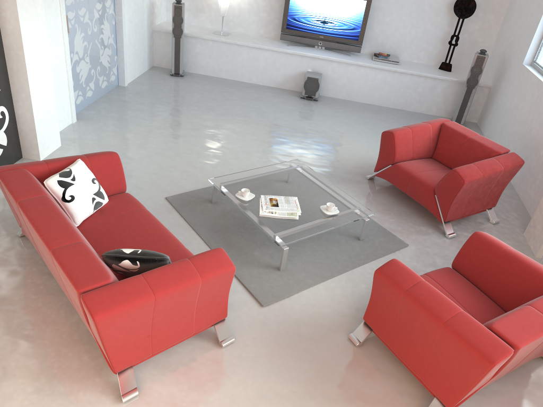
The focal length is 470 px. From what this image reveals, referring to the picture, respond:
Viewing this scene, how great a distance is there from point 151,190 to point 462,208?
3.12m

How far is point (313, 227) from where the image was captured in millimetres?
4014

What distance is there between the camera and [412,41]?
778cm

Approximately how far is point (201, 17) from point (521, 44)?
199 inches

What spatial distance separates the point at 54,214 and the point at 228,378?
4.96 ft

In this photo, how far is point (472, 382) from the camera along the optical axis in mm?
2617

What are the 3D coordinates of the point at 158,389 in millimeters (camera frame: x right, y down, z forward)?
(-686, 1127, 2851)

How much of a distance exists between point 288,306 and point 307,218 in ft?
2.81

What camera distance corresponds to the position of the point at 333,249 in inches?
168

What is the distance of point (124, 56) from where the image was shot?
6.86 meters

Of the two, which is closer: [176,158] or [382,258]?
[382,258]

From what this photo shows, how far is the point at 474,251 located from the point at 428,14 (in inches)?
211

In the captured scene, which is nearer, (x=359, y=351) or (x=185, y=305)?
(x=185, y=305)

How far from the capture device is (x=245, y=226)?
14.4 ft

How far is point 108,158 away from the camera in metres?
3.82

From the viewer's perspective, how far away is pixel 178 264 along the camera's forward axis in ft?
9.12

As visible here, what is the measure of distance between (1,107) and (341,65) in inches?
197

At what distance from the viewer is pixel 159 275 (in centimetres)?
267

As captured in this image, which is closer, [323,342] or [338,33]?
[323,342]

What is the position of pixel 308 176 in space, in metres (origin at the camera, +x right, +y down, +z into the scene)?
(0.37, -0.28, 4.78)

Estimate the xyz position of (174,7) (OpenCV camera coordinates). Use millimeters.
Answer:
(-1479, -2995, 7188)

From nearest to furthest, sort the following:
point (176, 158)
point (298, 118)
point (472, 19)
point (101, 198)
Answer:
point (101, 198), point (176, 158), point (298, 118), point (472, 19)

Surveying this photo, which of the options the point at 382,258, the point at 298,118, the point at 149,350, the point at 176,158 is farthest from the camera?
the point at 298,118
